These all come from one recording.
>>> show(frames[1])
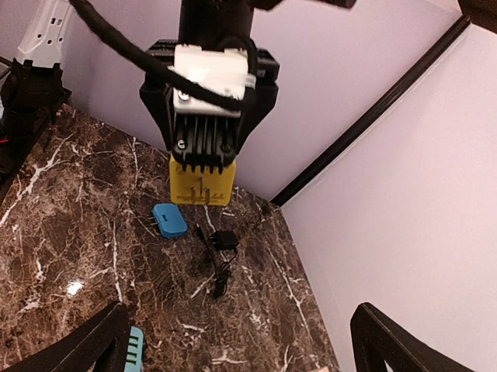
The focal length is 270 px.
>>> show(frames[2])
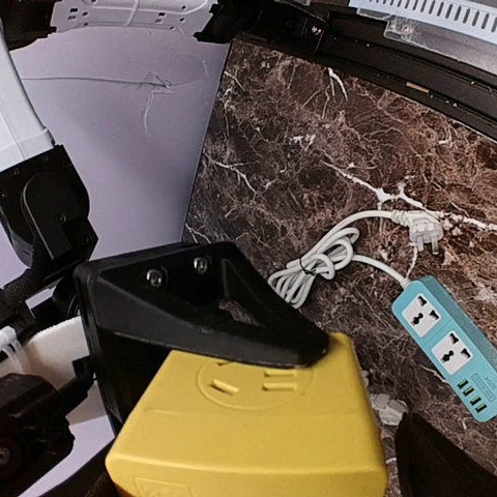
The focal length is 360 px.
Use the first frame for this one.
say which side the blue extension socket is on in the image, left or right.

left

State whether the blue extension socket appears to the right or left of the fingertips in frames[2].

right

